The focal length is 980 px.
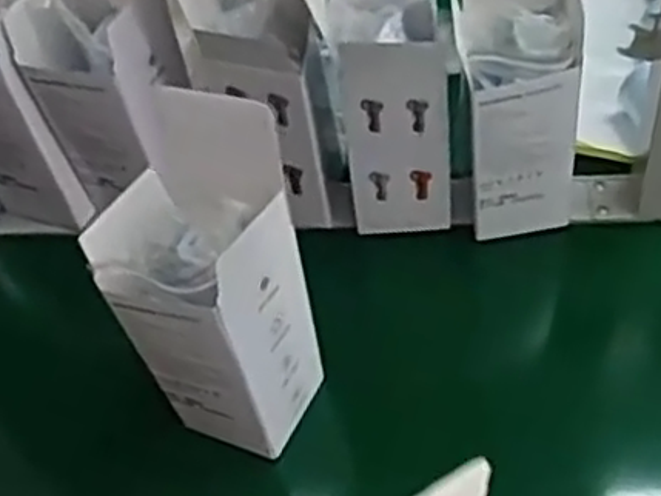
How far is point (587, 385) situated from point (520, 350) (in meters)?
0.13

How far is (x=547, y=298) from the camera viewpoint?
0.81 meters

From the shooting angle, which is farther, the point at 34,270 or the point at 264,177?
the point at 34,270

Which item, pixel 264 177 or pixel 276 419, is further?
pixel 276 419

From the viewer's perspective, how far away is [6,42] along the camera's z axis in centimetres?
65.6

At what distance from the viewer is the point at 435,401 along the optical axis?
941 millimetres

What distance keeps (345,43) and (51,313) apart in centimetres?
53.0

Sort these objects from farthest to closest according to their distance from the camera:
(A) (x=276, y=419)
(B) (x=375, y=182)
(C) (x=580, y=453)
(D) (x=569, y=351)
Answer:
(C) (x=580, y=453)
(D) (x=569, y=351)
(B) (x=375, y=182)
(A) (x=276, y=419)

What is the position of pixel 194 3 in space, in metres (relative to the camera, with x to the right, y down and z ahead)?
(-0.085, -0.154, 0.633)

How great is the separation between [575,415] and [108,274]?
0.61 metres

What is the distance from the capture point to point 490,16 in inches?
24.39

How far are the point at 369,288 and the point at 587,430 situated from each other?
0.34 m

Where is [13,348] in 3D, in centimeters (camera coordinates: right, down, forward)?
(-31.2, 10.0, 98.8)

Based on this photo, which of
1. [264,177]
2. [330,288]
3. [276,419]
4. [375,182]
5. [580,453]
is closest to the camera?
[264,177]

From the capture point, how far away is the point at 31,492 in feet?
3.36

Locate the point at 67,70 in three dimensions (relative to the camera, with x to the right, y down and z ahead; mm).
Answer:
(-180, -122, 690)

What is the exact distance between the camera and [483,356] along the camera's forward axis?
2.915 feet

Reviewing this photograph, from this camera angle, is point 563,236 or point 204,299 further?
point 563,236

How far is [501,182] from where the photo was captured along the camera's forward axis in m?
0.68

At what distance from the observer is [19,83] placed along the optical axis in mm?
680

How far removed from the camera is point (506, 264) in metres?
0.77

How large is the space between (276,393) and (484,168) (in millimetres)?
206
